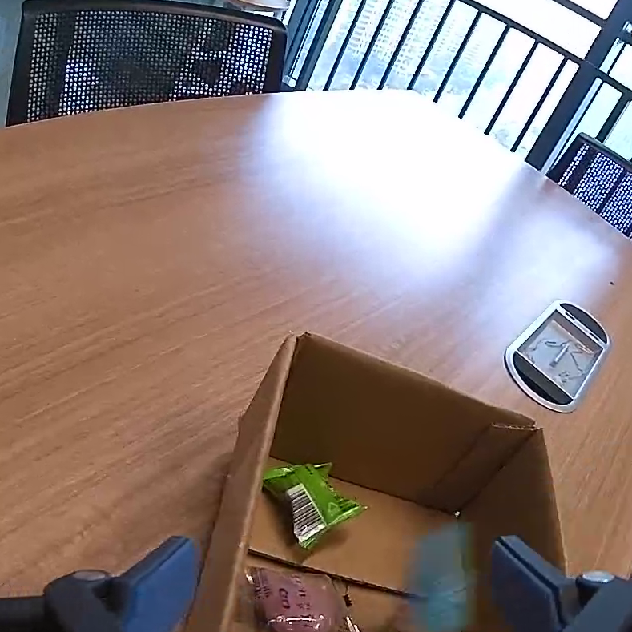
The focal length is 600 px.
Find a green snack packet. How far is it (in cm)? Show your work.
Position in the image: (303, 489)
Endpoints: (287, 465), (332, 526)
Span in pixels = sqrt((332 - 287)**2 + (526 - 465)**2) = 76 px
Physical span ~ 4.4 cm
Depth = focal length * physical span / span in pixels = 600 * 4.4 / 76 = 34.7 cm
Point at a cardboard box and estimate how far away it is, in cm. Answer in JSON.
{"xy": [415, 448], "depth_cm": 36.0}
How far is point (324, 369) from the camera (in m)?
0.33
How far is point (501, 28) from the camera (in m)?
1.72
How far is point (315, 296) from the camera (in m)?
0.53
